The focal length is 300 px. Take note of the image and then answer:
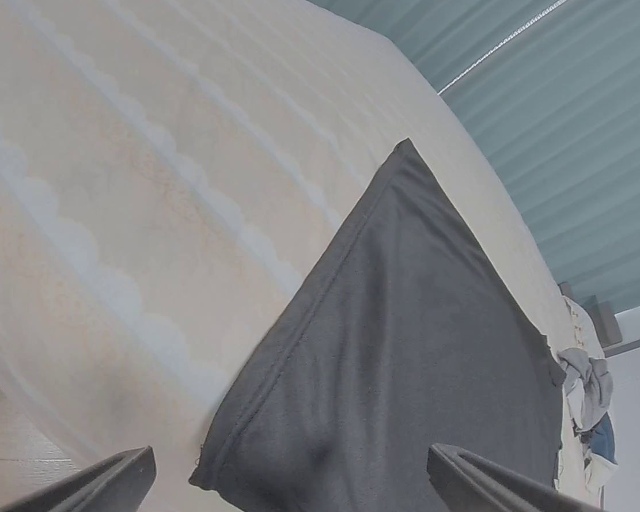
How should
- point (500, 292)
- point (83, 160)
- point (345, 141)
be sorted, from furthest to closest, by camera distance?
point (500, 292), point (345, 141), point (83, 160)

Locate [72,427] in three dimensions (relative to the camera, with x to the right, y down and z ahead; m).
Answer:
(-0.111, 0.073, 0.092)

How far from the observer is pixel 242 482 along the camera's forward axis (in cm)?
10.4

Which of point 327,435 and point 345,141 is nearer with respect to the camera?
point 327,435

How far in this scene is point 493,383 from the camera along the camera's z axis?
0.283 meters

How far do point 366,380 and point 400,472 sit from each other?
2.51 inches

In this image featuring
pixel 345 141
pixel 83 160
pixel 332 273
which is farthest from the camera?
pixel 345 141

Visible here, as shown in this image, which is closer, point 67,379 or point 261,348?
point 67,379

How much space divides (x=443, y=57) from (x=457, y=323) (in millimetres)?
1568

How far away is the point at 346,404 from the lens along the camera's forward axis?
0.150 metres

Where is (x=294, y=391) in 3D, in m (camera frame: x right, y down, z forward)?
(-0.012, 0.067, 0.136)

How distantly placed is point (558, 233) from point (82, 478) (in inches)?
80.01

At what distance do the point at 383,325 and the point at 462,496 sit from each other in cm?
13.9

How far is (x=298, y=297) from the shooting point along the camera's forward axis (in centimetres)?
17.0

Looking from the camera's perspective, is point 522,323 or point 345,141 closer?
point 345,141

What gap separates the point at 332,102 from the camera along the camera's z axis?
0.339m

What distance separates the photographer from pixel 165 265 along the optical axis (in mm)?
129

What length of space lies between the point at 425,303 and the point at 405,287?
1.07 inches

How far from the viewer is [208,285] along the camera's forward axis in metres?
0.139

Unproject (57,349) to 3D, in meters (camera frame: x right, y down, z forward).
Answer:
(-0.105, 0.034, 0.089)

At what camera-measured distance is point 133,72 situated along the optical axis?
0.169 m

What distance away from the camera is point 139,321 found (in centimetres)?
11.0

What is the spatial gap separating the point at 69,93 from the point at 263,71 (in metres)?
0.188
